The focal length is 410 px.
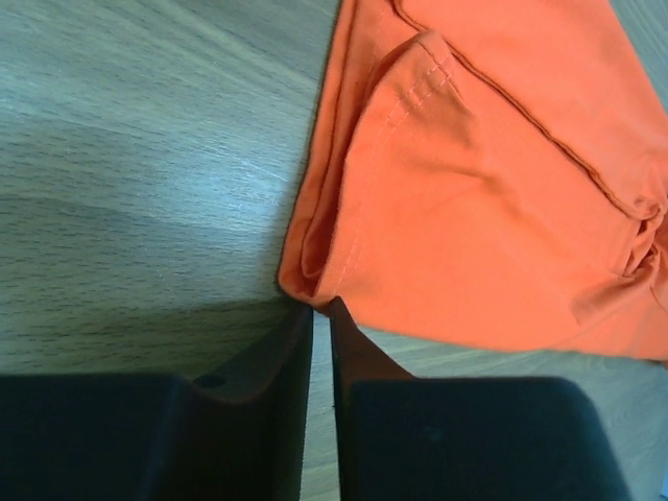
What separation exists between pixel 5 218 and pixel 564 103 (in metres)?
0.280

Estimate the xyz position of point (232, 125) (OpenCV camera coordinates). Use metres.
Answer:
(-0.032, -0.040, 0.126)

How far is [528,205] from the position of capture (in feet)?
0.758

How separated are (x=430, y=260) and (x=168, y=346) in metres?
0.118

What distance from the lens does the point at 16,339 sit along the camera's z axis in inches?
3.90

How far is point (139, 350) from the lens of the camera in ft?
0.386

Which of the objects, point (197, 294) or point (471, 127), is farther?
point (471, 127)

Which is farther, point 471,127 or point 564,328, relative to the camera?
point 564,328

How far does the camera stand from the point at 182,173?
0.118 metres

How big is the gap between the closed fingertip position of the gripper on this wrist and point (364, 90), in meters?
0.080

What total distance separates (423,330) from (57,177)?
6.01 inches

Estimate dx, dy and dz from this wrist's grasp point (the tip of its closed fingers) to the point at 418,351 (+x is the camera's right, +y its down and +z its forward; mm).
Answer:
(45, 30, 49)

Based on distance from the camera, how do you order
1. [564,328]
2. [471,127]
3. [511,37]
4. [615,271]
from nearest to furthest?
1. [471,127]
2. [511,37]
3. [564,328]
4. [615,271]

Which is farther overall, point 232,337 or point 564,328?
point 564,328

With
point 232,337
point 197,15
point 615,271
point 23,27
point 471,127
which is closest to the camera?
point 23,27

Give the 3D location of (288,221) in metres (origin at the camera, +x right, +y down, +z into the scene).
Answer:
(-0.017, -0.012, 0.144)

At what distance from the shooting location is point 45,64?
0.314ft

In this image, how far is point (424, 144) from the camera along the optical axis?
160 mm

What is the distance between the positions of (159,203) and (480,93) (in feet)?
0.537

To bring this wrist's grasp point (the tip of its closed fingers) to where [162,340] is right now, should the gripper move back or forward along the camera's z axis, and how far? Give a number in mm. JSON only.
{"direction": "back", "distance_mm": 28}

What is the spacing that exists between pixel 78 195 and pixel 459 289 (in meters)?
0.167

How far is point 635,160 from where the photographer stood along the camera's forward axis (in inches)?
13.17

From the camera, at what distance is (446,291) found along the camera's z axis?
0.199 meters

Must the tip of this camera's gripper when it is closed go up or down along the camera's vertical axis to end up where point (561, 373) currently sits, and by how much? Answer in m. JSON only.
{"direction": "down", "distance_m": 0.074}

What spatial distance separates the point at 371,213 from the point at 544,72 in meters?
0.157

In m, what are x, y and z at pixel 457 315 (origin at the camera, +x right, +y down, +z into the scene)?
(0.061, 0.030, 0.207)

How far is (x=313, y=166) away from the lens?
5.72 inches
